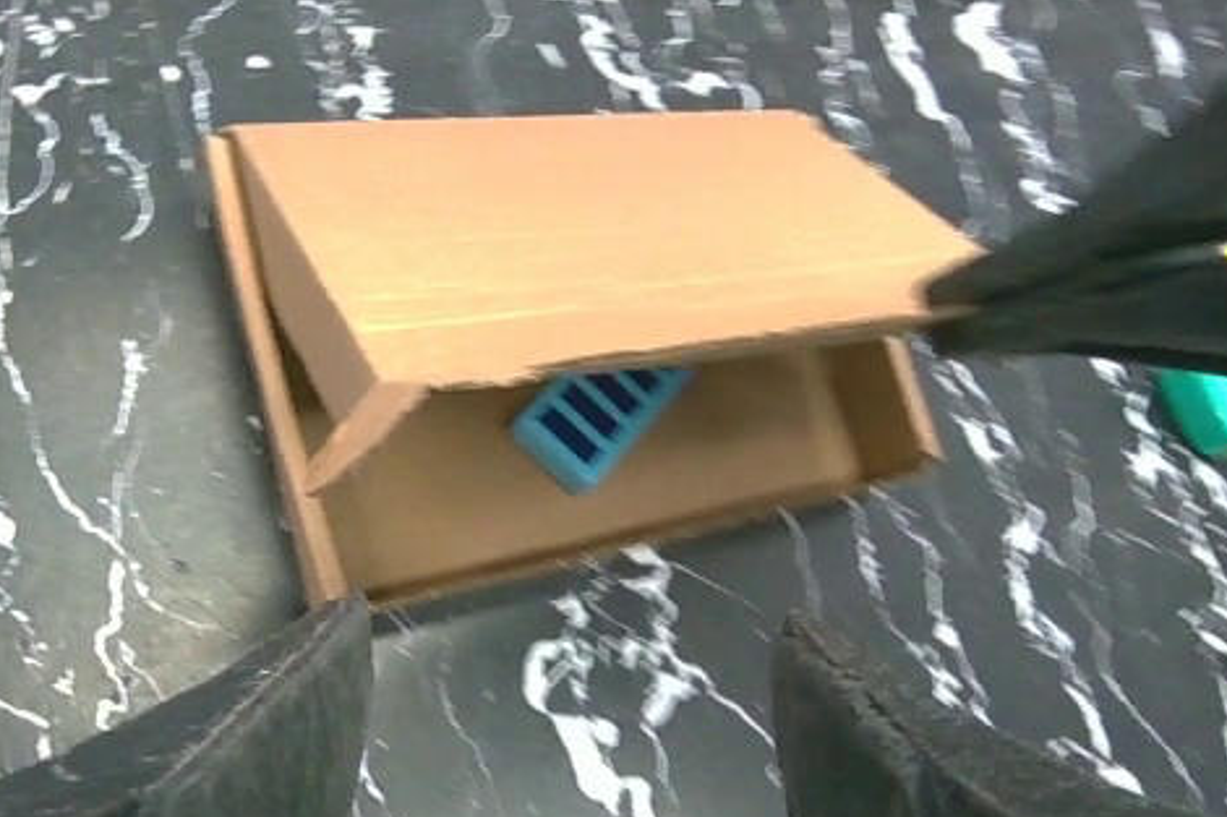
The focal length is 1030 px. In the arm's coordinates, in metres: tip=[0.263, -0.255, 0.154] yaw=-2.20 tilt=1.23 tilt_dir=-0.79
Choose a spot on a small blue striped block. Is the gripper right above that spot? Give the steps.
Small blue striped block: at (583, 424)
Spot straight below the gripper: (364, 728)
Error right in the image ≈ 0.057 m
Error up in the image ≈ 0.091 m
Image right, in the arm's axes = (cos(yaw), sin(yaw)) = (cos(-2.20), sin(-2.20)) = (-0.589, -0.808)
Image up, in the arm's axes = (-sin(yaw), cos(yaw)) = (0.808, -0.589)
Move = error right * image right + error up * image up = 0.057 * (-0.589, -0.808) + 0.091 * (0.808, -0.589) = (0.040, -0.100) m
New position = tip + move = (0.263, -0.255) + (0.040, -0.100) = (0.303, -0.355) m
Distance to move = sqrt(0.040^2 + (-0.100)^2) = 0.108 m
Lined up (within 0.02 m)? 0.108 >= 0.02, so no
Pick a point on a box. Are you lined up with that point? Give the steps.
Box: at (426, 267)
Spot straight below the gripper: (364, 728)
Error right in the image ≈ -0.008 m, ignoring height (the point only appears right of the landing spot because of the viewpoint)
Error up in the image ≈ 0.097 m
Image right, in the arm's axes = (cos(yaw), sin(yaw)) = (cos(-2.20), sin(-2.20)) = (-0.589, -0.808)
Image up, in the arm's axes = (-sin(yaw), cos(yaw)) = (0.808, -0.589)
Move = error right * image right + error up * image up = -0.008 * (-0.589, -0.808) + 0.097 * (0.808, -0.589) = (0.083, -0.051) m
New position = tip + move = (0.263, -0.255) + (0.083, -0.051) = (0.346, -0.306) m
Distance to move = sqrt(0.083^2 + (-0.051)^2) = 0.097 m
Lined up (within 0.02 m)? 0.097 >= 0.02, so no
